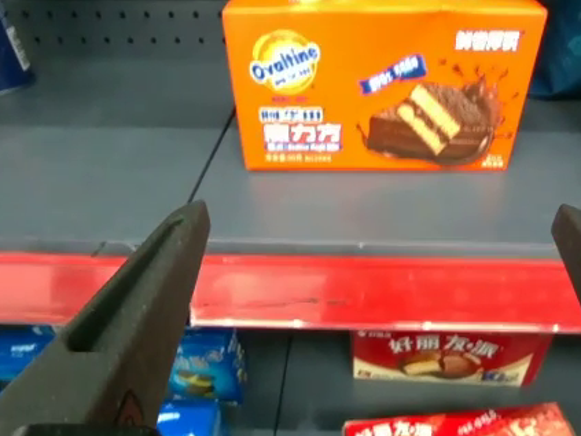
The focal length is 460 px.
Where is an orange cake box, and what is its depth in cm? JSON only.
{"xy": [383, 73], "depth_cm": 27.3}
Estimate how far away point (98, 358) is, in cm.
7.4
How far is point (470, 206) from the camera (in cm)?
28.0
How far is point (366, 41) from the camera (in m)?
0.26
